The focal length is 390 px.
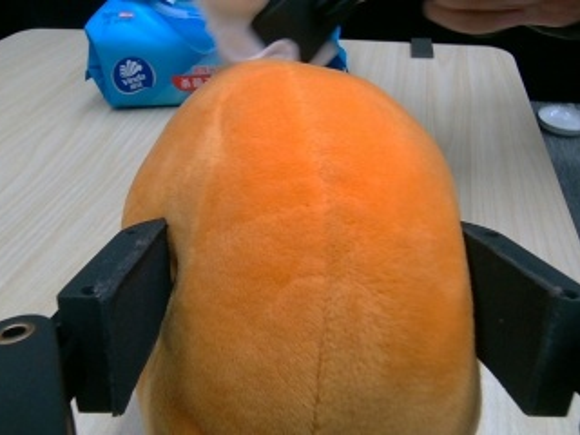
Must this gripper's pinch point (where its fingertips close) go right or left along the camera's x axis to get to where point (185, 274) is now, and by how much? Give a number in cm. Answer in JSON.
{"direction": "left", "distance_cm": 2.5}

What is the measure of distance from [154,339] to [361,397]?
0.140ft

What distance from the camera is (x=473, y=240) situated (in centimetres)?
8.7

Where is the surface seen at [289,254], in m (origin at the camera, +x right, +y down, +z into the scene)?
(0.000, 0.007, 0.071)

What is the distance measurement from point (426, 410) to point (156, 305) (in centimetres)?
5.5

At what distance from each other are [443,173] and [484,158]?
20.5 cm

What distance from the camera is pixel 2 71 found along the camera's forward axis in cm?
40.7

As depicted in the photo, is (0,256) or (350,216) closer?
(350,216)

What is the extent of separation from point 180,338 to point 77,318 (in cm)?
2.1

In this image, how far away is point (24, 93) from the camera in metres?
0.366

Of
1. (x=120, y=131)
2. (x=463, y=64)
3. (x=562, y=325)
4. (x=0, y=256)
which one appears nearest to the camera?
(x=562, y=325)

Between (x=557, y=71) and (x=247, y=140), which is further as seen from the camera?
(x=557, y=71)

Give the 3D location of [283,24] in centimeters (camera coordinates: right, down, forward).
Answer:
(-0.2, -6.2, 12.7)

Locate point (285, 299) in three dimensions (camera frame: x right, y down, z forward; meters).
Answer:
(-0.001, 0.014, 0.069)

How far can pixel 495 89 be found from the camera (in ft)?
1.106

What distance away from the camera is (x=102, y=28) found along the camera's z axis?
293mm

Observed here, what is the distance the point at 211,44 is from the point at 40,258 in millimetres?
192

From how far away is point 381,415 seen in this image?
0.219 feet

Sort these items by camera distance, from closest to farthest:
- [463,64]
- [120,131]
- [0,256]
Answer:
[0,256] < [120,131] < [463,64]

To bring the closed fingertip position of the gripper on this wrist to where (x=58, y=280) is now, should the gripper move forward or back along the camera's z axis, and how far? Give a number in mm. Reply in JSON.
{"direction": "forward", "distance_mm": 87}

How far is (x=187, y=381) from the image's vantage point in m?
0.073

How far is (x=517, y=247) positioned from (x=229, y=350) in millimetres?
62

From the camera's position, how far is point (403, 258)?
7.3 cm

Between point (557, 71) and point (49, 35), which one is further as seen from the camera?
point (557, 71)

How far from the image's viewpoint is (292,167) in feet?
0.246

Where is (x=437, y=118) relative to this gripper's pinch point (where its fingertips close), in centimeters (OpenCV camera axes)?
(10.9, -8.3, 19.3)

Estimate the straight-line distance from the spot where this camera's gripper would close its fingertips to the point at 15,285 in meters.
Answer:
0.174
